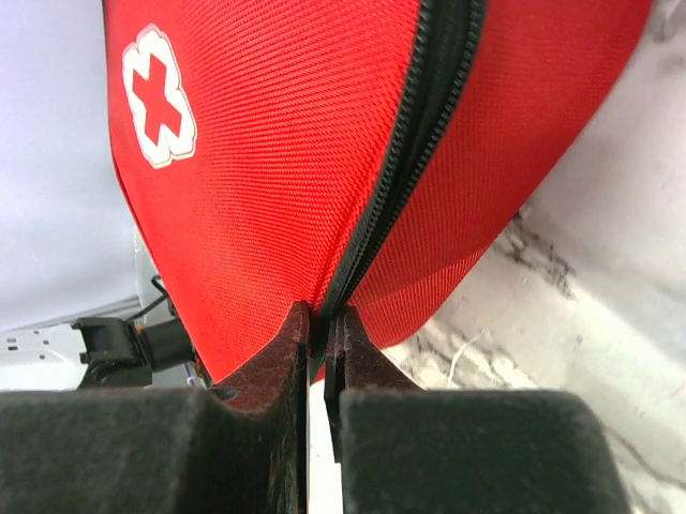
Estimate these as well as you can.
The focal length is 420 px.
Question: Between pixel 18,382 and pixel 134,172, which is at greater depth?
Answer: Pixel 18,382 is further away.

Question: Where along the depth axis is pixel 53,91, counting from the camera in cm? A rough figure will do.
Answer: 54cm from the camera.

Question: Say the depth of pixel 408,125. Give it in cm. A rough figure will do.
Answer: The depth is 9cm.

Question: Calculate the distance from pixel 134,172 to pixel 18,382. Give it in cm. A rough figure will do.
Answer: Best guess: 34cm.

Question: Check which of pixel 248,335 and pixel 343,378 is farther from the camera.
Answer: Pixel 248,335, it's more distant.

